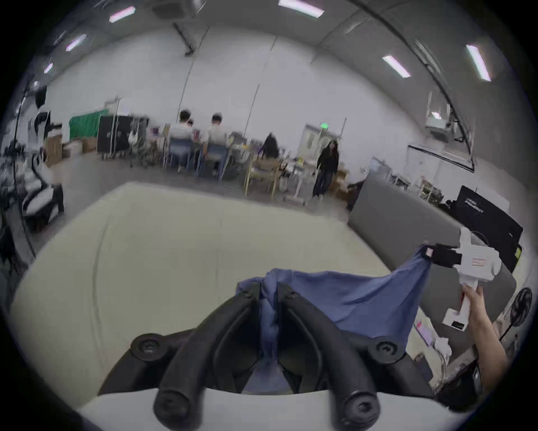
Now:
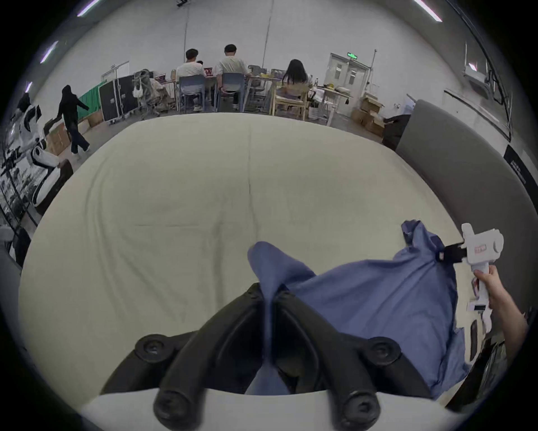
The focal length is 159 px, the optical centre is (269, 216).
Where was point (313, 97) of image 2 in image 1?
[285, 167]
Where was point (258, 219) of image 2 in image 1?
[219, 291]
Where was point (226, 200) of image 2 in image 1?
[201, 278]
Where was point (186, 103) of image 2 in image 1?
[172, 161]
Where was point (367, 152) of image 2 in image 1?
[313, 233]
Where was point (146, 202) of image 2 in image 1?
[150, 270]
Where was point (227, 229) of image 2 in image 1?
[202, 296]
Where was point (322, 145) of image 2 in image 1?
[274, 232]
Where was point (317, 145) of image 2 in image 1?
[270, 233]
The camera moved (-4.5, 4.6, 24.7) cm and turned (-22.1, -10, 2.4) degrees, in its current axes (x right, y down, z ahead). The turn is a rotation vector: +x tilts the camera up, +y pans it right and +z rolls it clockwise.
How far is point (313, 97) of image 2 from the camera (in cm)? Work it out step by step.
In image 1: (285, 167)
Lens distortion: too large to triangulate
Depth ≈ 326.4 cm
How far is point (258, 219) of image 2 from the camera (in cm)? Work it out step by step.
In image 1: (219, 291)
Lens distortion: too large to triangulate
Depth ≈ 30.9 cm
